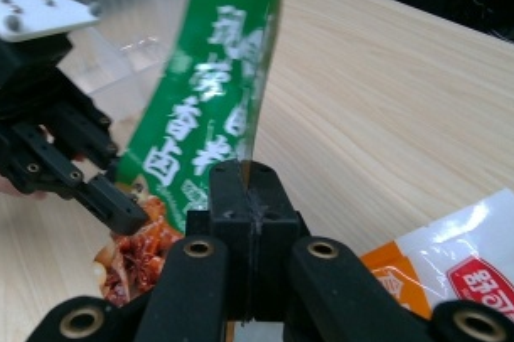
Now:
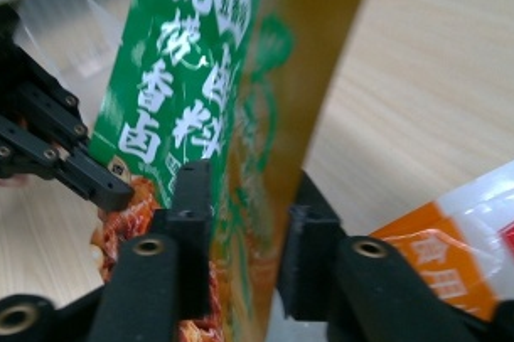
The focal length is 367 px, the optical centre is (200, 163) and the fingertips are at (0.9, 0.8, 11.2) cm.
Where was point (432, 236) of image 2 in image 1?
[390, 273]
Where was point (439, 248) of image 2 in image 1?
[395, 285]
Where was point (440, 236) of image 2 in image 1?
[397, 274]
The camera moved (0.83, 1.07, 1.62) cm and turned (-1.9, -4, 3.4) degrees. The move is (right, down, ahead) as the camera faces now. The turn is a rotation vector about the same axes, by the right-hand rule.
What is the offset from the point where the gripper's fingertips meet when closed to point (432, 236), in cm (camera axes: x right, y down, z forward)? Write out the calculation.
Same point in image 1: (390, 273)
Lens distortion: small
Without the rotation = (390, 273) rotated by (1.9, 4, -3.4) degrees = (428, 251)
Parallax in y = 251 - 236 = 15 px
Pixels from centre = 251 - 163 = 88 px
Depth = (focal length × move down - pixels from centre × move ahead) / parallax = (367 × 1.07 - 88 × 1.62) / 15 = (392.69 - 142.56) / 15 = 250.13 / 15 = 16.7 cm
Right of the camera = (x - centre x) × depth / focal length = (432 - 200) × 16.7 / 367 = 10.6 cm
Down from the camera = (y - centre y) × depth / focal length = (236 - 163) × 16.7 / 367 = 3.3 cm
Offset = (right, down, depth) - fingertips = (10.6, 3.3, 16.7) - (0.9, 0.8, 11.2) = (9.7, 2.5, 5.5) cm
Between the fingers? no
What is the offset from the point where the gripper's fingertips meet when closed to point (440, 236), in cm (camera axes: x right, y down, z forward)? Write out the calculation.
Same point in image 1: (397, 274)
Lens distortion: small
Without the rotation = (397, 274) rotated by (1.9, 4, -3.4) degrees = (436, 252)
Parallax in y = 252 - 236 = 16 px
Pixels from centre = 252 - 163 = 89 px
Depth = (focal length × move down - pixels from centre × move ahead) / parallax = (367 × 1.07 - 89 × 1.62) / 16 = (392.69 - 144.18) / 16 = 248.51 / 16 = 15.5 cm
Right of the camera = (x - centre x) × depth / focal length = (440 - 200) × 15.5 / 367 = 10.1 cm
Down from the camera = (y - centre y) × depth / focal length = (236 - 163) × 15.5 / 367 = 3.1 cm
Offset = (right, down, depth) - fingertips = (10.1, 3.1, 15.5) - (0.9, 0.8, 11.2) = (9.2, 2.3, 4.3) cm
Between the fingers? no
